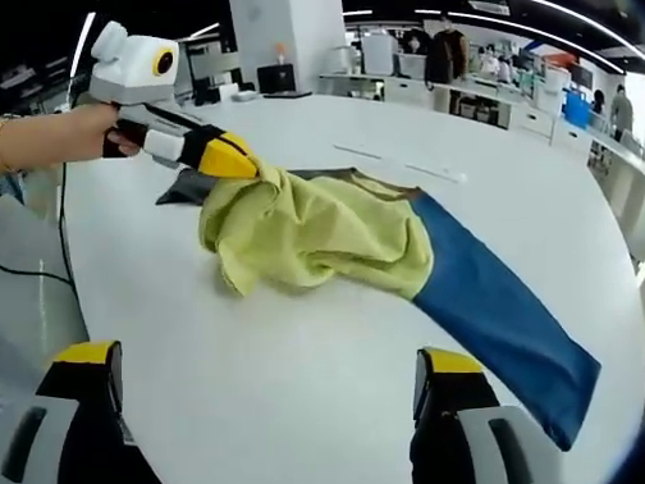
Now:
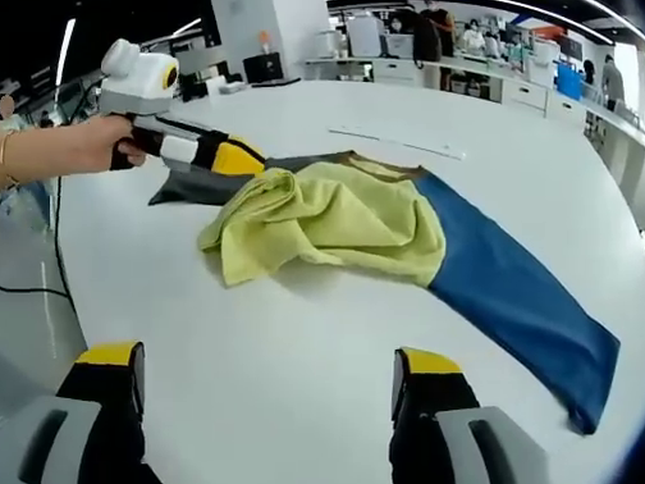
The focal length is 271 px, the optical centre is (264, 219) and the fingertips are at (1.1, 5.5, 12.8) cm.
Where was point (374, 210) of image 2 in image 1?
[368, 226]
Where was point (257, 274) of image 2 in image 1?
[251, 278]
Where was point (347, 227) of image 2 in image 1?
[341, 239]
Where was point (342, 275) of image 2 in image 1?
[331, 284]
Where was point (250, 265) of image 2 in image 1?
[245, 269]
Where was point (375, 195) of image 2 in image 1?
[371, 211]
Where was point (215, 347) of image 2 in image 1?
[206, 344]
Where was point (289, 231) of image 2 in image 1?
[281, 237]
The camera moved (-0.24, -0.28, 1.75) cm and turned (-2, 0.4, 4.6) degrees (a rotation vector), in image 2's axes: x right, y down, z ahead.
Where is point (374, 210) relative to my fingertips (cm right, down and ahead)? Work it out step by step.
Same point in image 1: (368, 226)
Lens distortion: small
Corrected for the turn = (368, 226) rotated by (2, -0.4, -4.6) degrees = (366, 208)
Shift in x = 366 - 374 = -8 px, too small to triangulate
Depth ≈ 27.7 cm
Right of the camera ≈ 11.9 cm
Down from the camera ≈ -1.0 cm
Offset = (right, down, depth) - fingertips = (11.9, -1.0, 27.7) - (1.1, 5.5, 12.8) = (10.8, -6.5, 14.9) cm
Between the fingers? no
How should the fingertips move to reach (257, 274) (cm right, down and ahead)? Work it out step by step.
Same point in image 1: (251, 278)
Lens distortion: small
Corrected for the turn = (251, 278) rotated by (2, -0.4, -4.6) degrees = (254, 269)
Shift in y = 269 - 274 = -5 px, too small to triangulate
Depth ≈ 26.1 cm
Right of the camera = (x - centre x) × depth / focal length = (257 - 264) × 26.1 / 271 = -0.7 cm
Down from the camera = (y - centre y) × depth / focal length = (274 - 219) × 26.1 / 271 = 5.3 cm
Offset = (right, down, depth) - fingertips = (-0.7, 5.3, 26.1) - (1.1, 5.5, 12.8) = (-1.8, -0.2, 13.3) cm
Between the fingers? no
